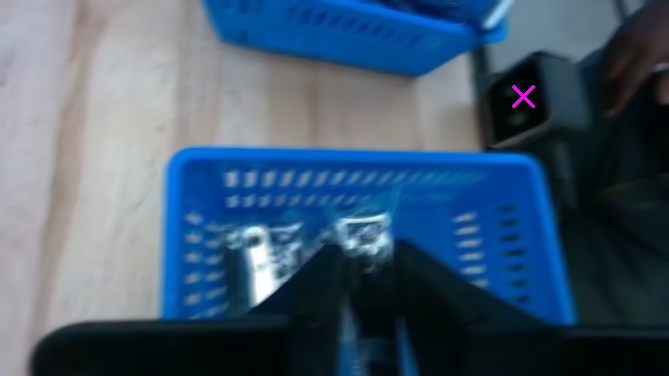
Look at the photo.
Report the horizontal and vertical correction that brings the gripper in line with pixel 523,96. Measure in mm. That's 94 mm right and 41 mm up.
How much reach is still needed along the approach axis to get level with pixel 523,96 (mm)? Roughly 100 mm ahead of the tips.
